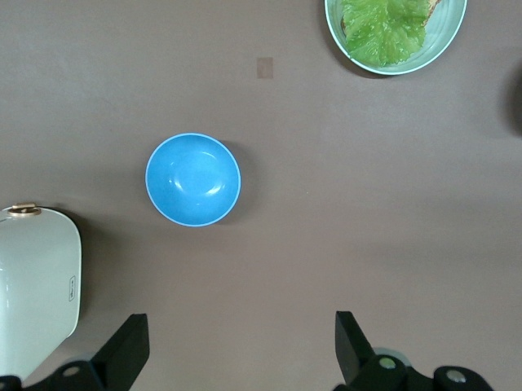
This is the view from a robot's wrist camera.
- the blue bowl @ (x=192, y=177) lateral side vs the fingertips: left
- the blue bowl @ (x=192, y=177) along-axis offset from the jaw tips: 341 mm
